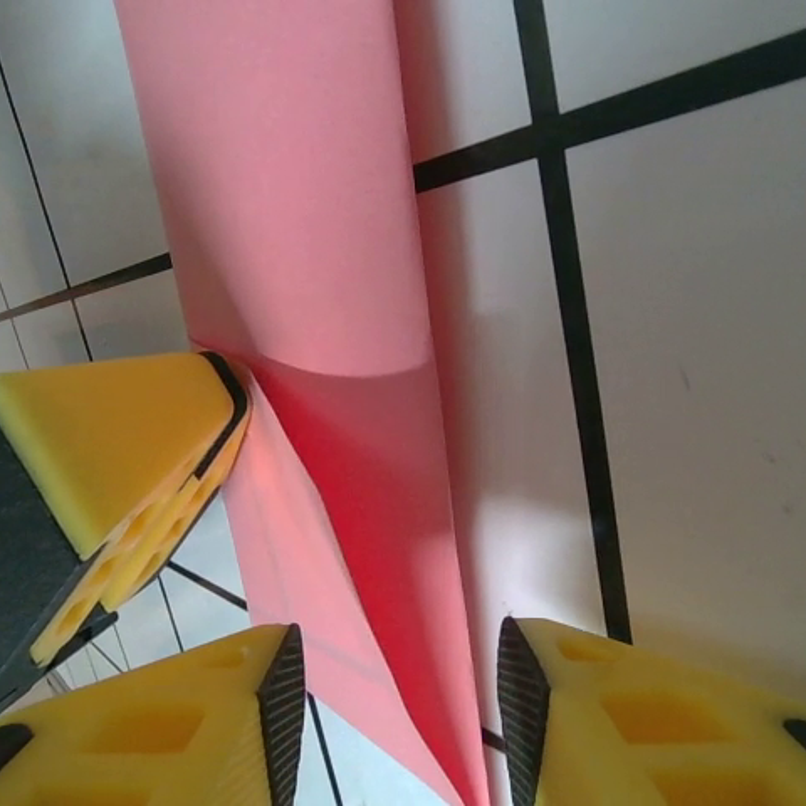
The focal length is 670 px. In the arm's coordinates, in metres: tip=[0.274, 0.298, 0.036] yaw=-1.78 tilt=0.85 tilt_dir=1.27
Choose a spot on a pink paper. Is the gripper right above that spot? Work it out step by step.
Pink paper: at (271, 99)
Where the gripper would land: (510, 583)
Error right in the image ≈ -0.050 m
Error up in the image ≈ 0.074 m
Image right, in the arm's axes = (cos(yaw), sin(yaw)) = (cos(-1.78), sin(-1.78)) = (-0.208, -0.978)
Image up, in the arm's axes = (-sin(yaw), cos(yaw)) = (0.978, -0.208)
Move = error right × image right + error up × image up = -0.050 × (-0.208, -0.978) + 0.074 × (0.978, -0.208) = (0.083, 0.034) m
Target = tip + move = (0.274, 0.298) + (0.083, 0.034) = (0.357, 0.332) m
Length of the move = √(0.083² + 0.034²) = 0.090 m
Lined up (within 0.02 m)? 0.090 ≥ 0.02, so no
